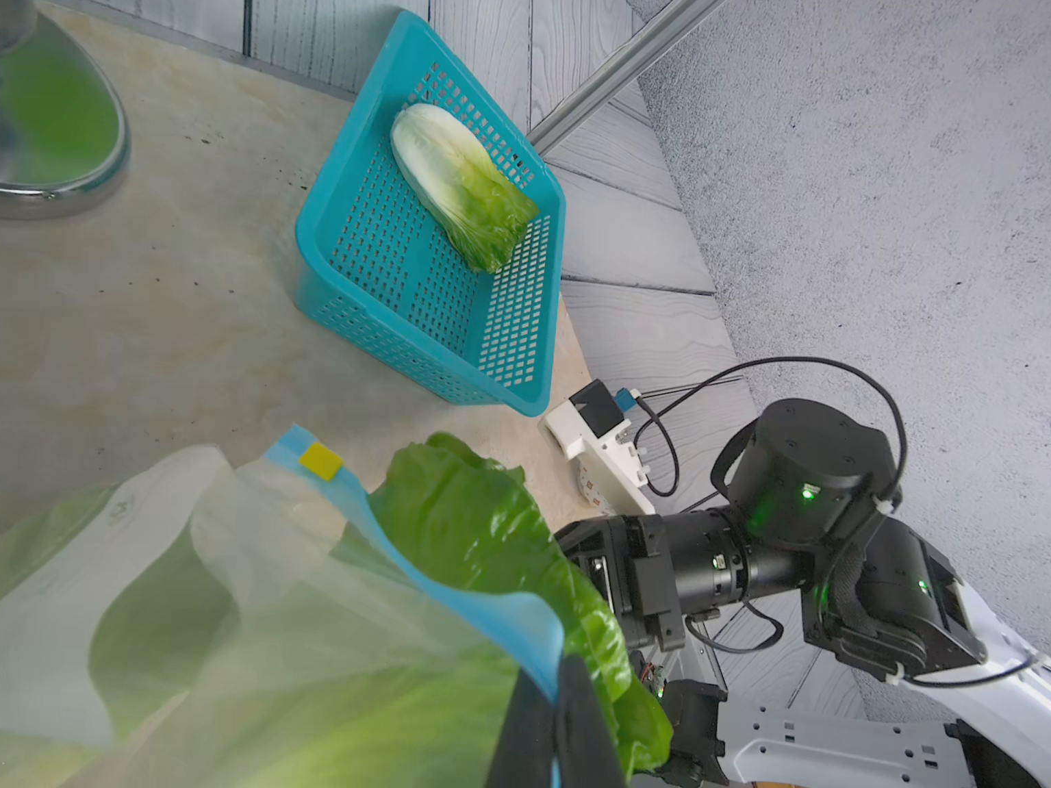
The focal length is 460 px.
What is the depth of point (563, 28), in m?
0.565
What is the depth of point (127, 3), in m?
0.358
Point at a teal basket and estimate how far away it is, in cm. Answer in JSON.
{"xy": [460, 327], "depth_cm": 53.9}
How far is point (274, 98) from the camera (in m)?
0.435
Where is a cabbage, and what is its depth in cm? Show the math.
Position in the image: (483, 210)
Opposite edges: (428, 210), (489, 156)
Span in the image = sqrt((489 - 428)^2 + (210 - 156)^2) = 81 px
Real span: about 8.9 cm
Distance from the camera = focal length * real span / span in the image = 460 * 8.9 / 81 = 50.5 cm
